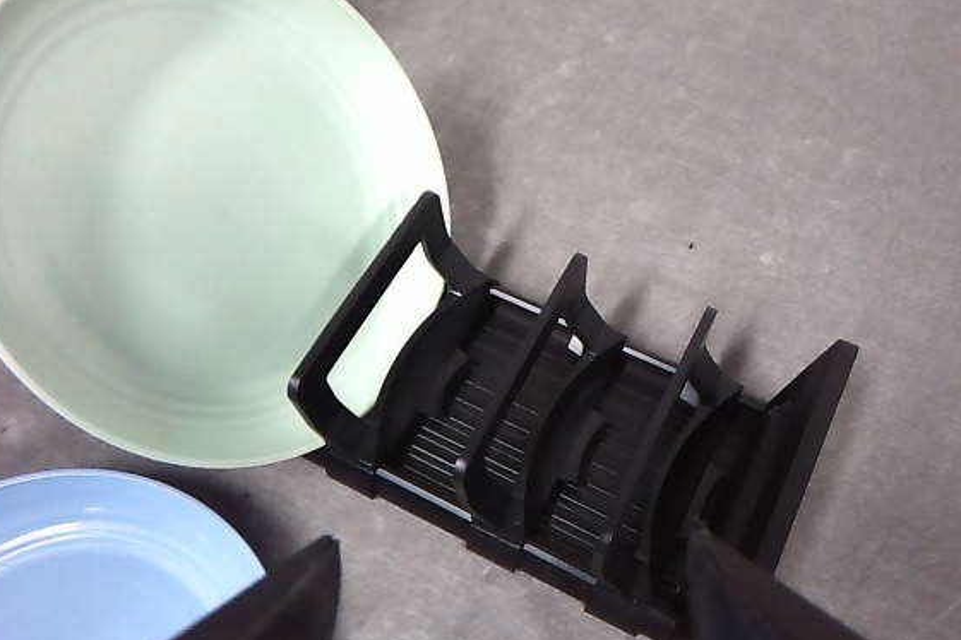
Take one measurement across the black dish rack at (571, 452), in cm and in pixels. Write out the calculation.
True span ≈ 17.8 cm
Edges: (355, 287), (794, 516)
Span in pixels = sqrt((794 - 355)^2 + (516 - 287)^2) = 495 px
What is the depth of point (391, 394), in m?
0.326
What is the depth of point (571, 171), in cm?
42.1
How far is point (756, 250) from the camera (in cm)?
39.7
